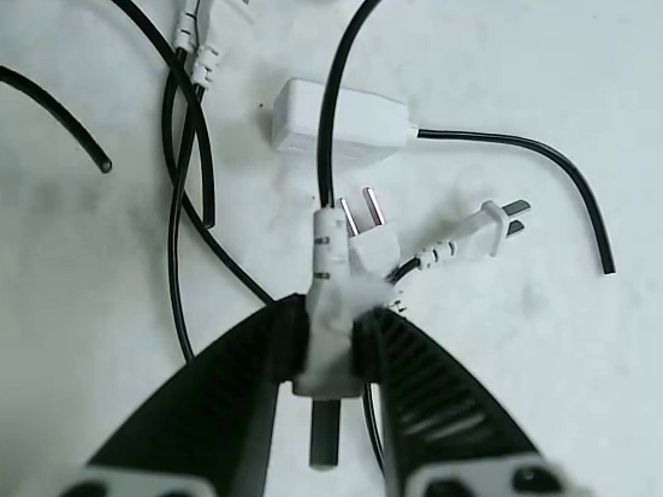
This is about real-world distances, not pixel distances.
| measured distance pixel (66, 246) to pixel (320, 354) | 0.119 m |
| pixel (296, 326) z-depth | 0.132 m |
| direct distance pixel (585, 472)–pixel (363, 209) | 0.141 m |
